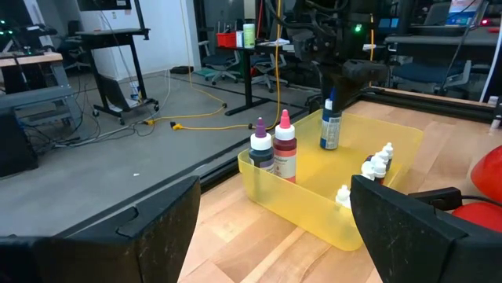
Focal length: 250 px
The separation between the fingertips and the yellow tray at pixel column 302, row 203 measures 20 cm.
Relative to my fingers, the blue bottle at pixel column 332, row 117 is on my right.
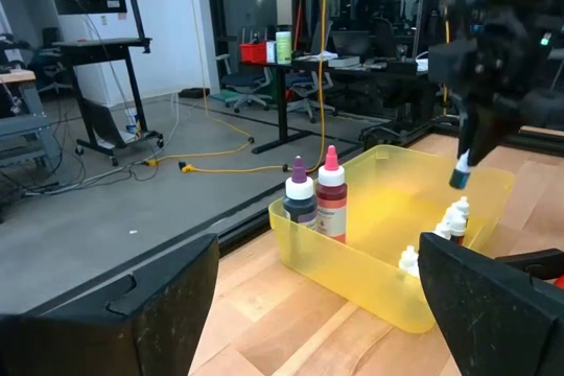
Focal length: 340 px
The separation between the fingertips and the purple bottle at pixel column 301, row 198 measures 23 cm.
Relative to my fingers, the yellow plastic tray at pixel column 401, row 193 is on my right.
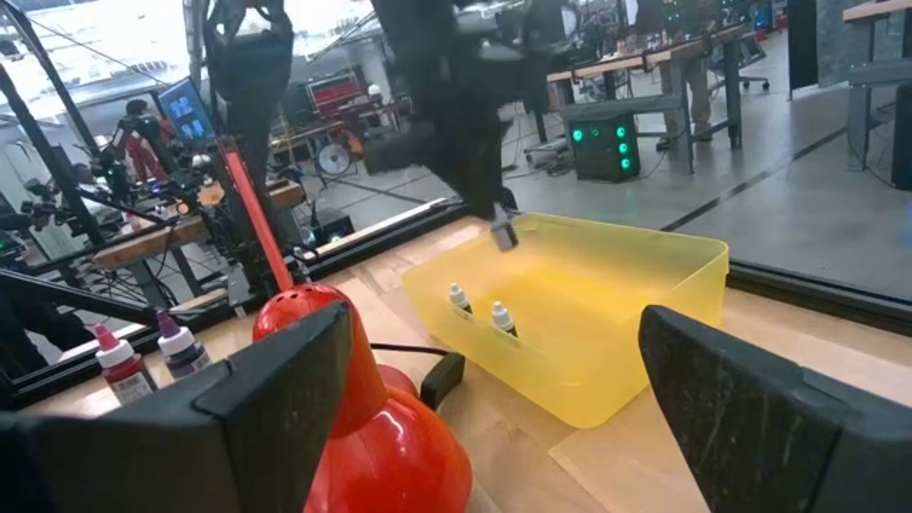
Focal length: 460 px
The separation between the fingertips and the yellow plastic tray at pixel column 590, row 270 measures 41 cm.
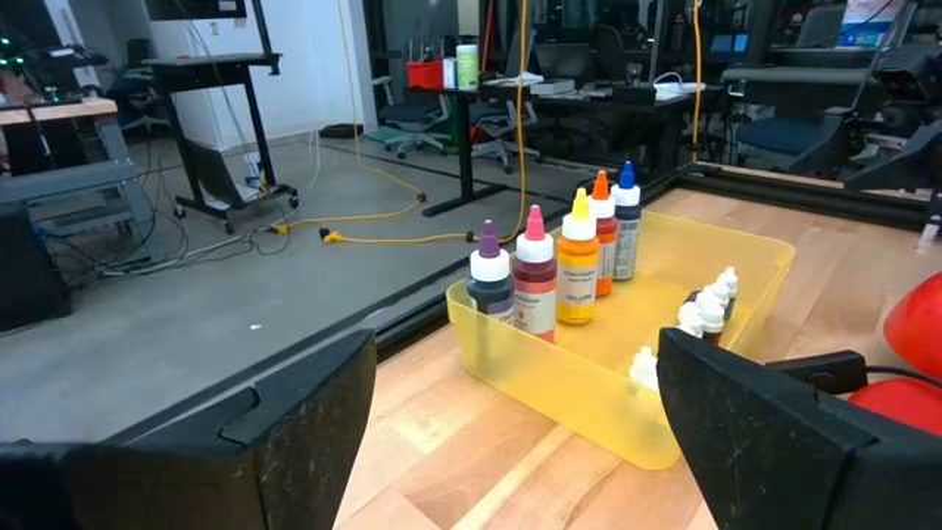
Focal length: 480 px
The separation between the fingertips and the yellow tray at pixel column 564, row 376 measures 20 cm.
